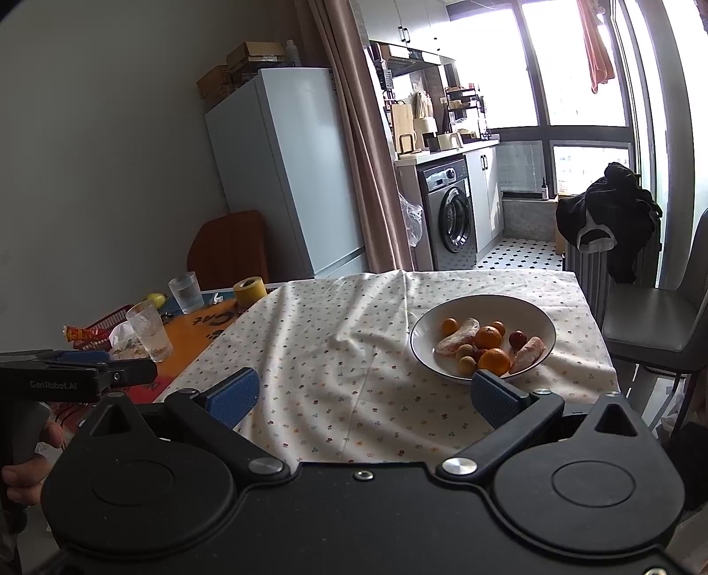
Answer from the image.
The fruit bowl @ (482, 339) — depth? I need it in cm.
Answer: Around 43.5 cm.
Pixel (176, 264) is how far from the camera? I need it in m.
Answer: Approximately 1.389 m.
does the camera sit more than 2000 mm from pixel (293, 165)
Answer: no
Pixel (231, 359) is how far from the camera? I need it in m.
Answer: Pixel (231, 359) sits about 0.578 m away.
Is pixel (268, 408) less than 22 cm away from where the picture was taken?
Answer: no
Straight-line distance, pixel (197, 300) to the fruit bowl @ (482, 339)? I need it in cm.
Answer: Straight line: 77.3 cm.
